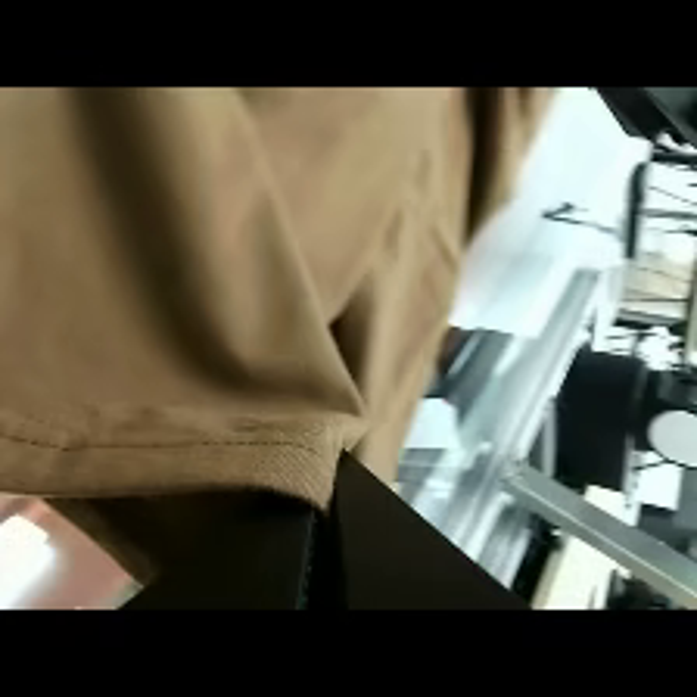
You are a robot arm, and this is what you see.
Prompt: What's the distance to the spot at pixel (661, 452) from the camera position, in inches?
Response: 27.3 in

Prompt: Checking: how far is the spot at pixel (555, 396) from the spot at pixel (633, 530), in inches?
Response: 7.0 in

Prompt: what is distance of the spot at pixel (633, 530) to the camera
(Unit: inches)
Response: 22.3 in

